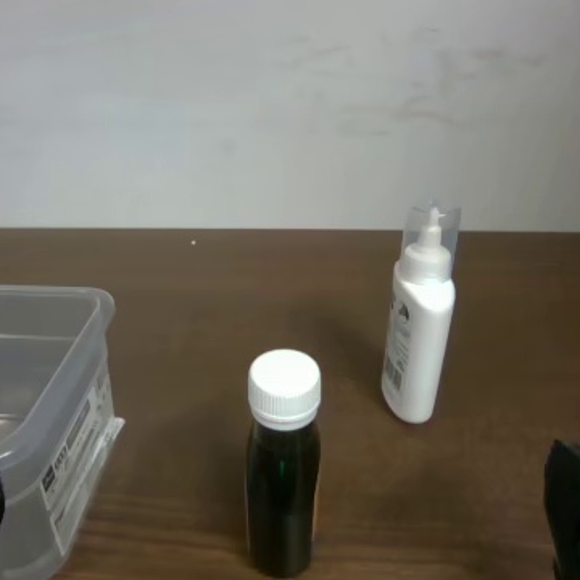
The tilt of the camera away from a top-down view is 60 degrees.
